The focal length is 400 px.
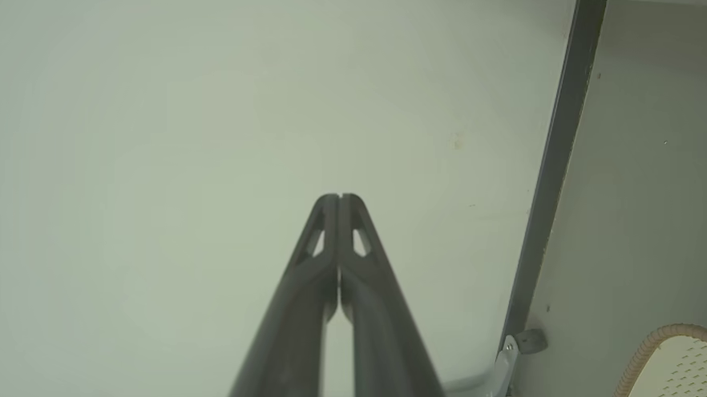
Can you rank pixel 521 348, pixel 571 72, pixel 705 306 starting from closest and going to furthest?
1. pixel 705 306
2. pixel 571 72
3. pixel 521 348

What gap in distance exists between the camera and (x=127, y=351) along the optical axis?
0.72 m

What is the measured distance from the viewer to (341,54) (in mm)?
537

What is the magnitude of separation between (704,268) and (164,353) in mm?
876

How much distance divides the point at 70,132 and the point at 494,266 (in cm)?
75.8

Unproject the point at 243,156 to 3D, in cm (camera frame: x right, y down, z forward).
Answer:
(-16.9, -6.4, 58.4)

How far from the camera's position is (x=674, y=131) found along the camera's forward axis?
0.49 m

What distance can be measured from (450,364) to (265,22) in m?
0.82

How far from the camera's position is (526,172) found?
688 mm

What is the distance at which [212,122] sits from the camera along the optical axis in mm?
552

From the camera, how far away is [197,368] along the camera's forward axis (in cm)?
77.5

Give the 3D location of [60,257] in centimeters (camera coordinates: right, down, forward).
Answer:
(-46.5, 9.3, 60.1)

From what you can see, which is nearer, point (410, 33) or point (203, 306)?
point (410, 33)

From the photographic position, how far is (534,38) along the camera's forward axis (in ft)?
1.88

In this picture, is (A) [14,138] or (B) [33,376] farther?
(B) [33,376]

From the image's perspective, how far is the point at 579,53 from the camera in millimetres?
590

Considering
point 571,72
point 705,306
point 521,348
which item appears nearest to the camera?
point 705,306

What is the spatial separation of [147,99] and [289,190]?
23.8 cm

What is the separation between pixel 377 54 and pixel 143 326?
0.62m

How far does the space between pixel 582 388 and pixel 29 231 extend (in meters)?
0.98

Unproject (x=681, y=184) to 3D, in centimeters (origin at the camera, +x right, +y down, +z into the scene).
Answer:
(42.4, -1.8, 48.6)

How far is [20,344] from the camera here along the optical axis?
2.194ft

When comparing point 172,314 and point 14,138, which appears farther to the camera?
point 172,314
